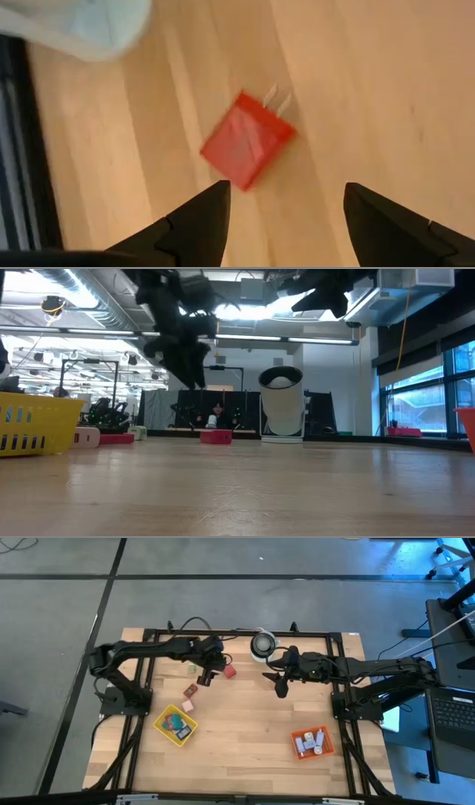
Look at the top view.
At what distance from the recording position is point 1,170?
292 mm

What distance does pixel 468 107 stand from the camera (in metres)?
0.182

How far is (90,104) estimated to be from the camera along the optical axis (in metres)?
0.283

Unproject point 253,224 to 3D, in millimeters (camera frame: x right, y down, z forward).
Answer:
(12, 69, 224)

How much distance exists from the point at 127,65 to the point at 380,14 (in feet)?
0.692

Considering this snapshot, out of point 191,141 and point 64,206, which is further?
point 64,206

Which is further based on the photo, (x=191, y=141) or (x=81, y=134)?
(x=81, y=134)

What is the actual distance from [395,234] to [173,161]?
20.3cm

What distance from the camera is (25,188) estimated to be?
0.280m

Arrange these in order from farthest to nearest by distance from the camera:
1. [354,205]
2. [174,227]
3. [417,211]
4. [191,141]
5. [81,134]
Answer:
[81,134]
[191,141]
[417,211]
[354,205]
[174,227]

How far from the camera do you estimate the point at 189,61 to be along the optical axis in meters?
0.253

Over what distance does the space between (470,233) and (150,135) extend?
0.807 feet

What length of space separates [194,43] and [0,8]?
123 mm

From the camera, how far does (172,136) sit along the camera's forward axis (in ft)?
0.830

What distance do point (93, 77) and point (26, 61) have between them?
81 millimetres

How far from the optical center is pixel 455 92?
18.6 centimetres

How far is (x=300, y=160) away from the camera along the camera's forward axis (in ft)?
0.710

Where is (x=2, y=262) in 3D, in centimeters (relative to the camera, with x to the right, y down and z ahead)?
(-2.8, 1.5, 3.7)

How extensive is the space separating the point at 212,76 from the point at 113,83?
9.6cm

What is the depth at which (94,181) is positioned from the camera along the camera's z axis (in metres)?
0.275

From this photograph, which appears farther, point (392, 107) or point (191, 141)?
point (191, 141)

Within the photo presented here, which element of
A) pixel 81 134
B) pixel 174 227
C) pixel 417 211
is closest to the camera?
pixel 174 227

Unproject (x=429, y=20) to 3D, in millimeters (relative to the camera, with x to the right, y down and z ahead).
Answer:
(131, -77, 194)
